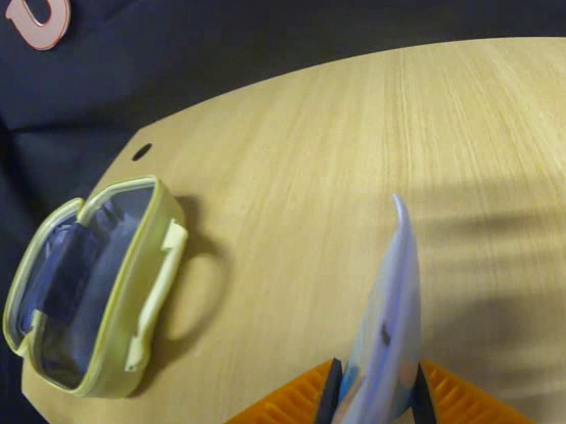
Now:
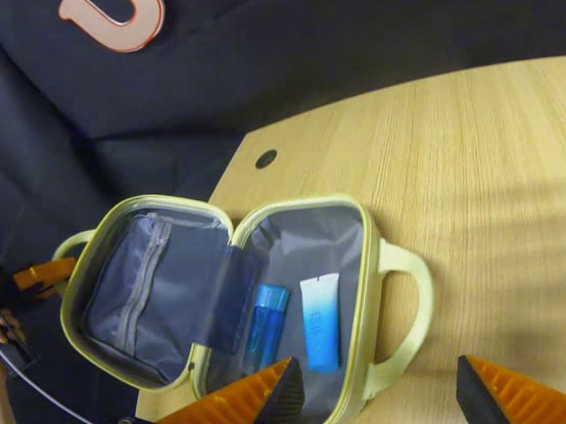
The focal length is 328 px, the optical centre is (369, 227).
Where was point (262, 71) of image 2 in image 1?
[143, 67]
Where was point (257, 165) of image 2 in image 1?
[134, 157]
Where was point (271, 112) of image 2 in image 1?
[159, 108]
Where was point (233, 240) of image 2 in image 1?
[78, 219]
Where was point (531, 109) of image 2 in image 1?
[372, 94]
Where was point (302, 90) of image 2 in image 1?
[177, 85]
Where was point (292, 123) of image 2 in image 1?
[174, 118]
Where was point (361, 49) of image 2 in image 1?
[223, 44]
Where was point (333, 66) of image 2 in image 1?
[201, 62]
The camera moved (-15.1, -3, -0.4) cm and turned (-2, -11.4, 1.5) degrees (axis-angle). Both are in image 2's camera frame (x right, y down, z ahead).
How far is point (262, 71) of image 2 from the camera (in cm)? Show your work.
In image 1: (143, 67)
Lens distortion: too large to triangulate
Depth by eye ≈ 51.1 cm
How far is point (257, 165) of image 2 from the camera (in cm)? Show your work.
In image 1: (134, 157)
Lens distortion: too large to triangulate
Depth by eye ≈ 62.5 cm
